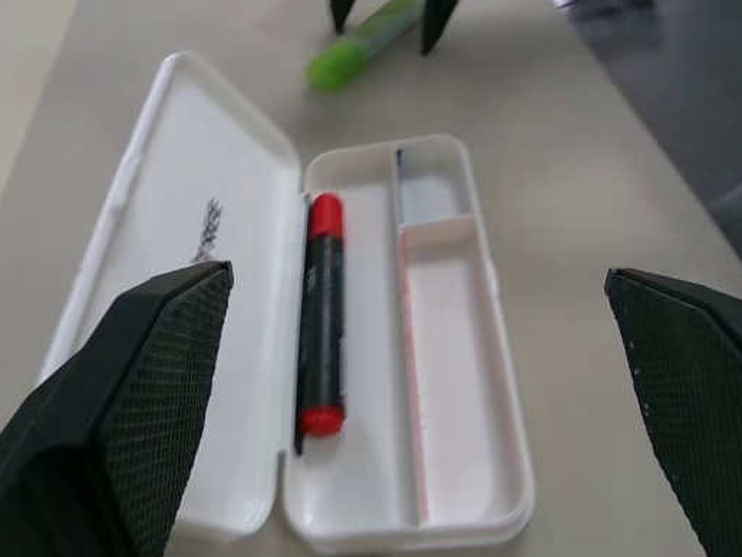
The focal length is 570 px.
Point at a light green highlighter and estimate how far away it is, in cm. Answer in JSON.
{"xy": [339, 65], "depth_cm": 36.5}
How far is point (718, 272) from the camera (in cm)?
24.0
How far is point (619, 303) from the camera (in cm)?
10.0
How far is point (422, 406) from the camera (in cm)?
22.3
